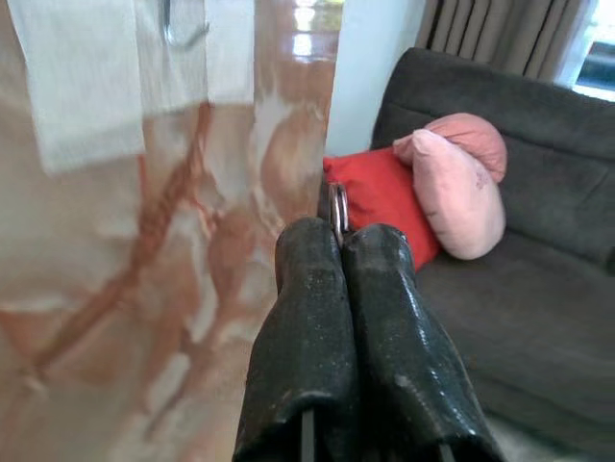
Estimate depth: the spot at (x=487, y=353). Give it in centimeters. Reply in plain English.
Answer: The distance between the lens and the spot at (x=487, y=353) is 88.0 cm.
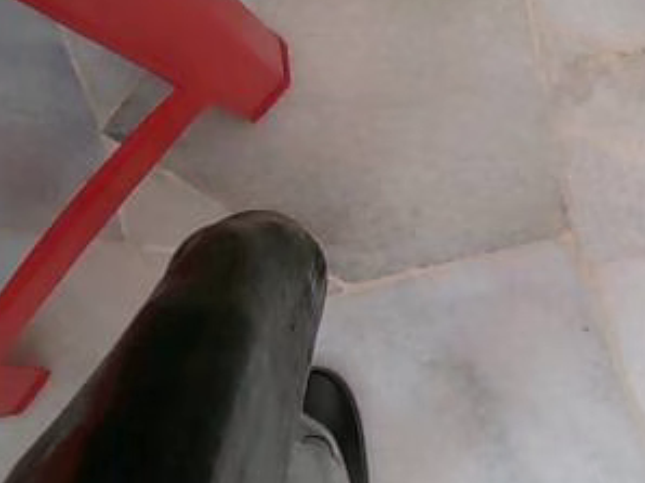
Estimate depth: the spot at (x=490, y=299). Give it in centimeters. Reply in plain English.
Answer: The distance between the lens and the spot at (x=490, y=299) is 61.9 cm.
